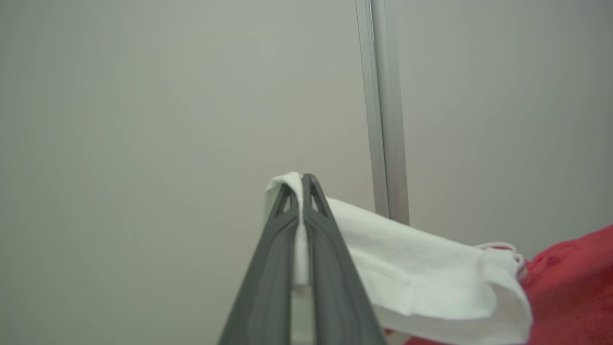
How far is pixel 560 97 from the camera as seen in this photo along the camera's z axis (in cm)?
50.7

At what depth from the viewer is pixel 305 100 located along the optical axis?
41.0cm

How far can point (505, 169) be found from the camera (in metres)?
0.493

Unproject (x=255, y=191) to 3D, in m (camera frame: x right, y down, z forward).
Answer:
(-0.086, 0.042, 0.396)

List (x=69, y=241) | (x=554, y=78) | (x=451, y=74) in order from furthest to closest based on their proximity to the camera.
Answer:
(x=554, y=78), (x=451, y=74), (x=69, y=241)

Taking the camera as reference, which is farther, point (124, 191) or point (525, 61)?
point (525, 61)

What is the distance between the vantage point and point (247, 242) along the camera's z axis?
397 millimetres

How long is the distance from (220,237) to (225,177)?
3.96 inches

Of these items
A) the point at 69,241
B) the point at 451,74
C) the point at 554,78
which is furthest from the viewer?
the point at 554,78

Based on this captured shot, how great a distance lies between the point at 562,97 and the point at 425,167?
0.394 m

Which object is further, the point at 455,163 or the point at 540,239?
the point at 540,239

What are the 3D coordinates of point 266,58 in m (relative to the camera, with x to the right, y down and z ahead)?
(-0.066, -0.183, 0.395)

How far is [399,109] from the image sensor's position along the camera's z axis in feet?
1.482

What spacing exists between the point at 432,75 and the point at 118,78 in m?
0.543

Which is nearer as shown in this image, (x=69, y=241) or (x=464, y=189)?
(x=69, y=241)

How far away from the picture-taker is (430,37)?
1.451 feet

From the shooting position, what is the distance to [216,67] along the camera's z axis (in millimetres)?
379

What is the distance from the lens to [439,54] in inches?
17.64

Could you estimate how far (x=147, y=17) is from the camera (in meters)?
0.356

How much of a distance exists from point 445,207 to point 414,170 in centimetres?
10.6

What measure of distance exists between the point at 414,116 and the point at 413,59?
10.7cm

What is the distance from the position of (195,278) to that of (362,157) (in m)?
0.353

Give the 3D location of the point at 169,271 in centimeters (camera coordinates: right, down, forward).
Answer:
(-22.2, 17.1, 37.4)
